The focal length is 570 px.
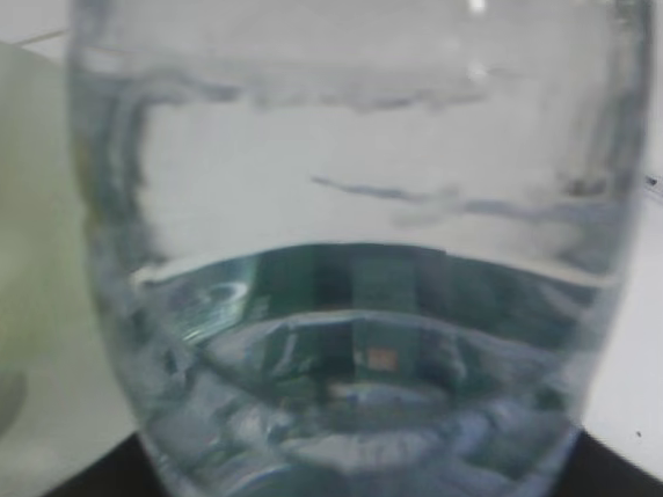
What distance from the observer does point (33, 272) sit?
206 millimetres

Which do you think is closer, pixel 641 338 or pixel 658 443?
pixel 658 443

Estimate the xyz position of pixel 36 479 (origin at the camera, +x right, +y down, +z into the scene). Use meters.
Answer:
(-0.078, 0.061, 0.158)

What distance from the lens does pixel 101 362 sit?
7.37 inches

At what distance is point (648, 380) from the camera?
0.729 feet

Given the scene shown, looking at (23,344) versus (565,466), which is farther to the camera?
(23,344)

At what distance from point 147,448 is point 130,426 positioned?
101 millimetres

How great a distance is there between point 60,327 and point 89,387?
27 mm

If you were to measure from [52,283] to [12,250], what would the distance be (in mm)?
20

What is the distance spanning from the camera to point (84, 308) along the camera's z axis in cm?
20.2

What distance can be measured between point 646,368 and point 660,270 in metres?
0.070

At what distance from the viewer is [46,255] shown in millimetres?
213

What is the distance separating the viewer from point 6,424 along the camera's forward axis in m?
0.167

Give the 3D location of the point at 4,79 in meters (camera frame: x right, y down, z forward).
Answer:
(-0.123, -0.064, 0.218)

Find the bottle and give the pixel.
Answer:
[358,203]

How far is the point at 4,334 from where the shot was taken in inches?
7.33

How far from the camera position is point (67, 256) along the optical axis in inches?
8.47

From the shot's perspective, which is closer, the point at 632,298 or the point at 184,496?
the point at 184,496
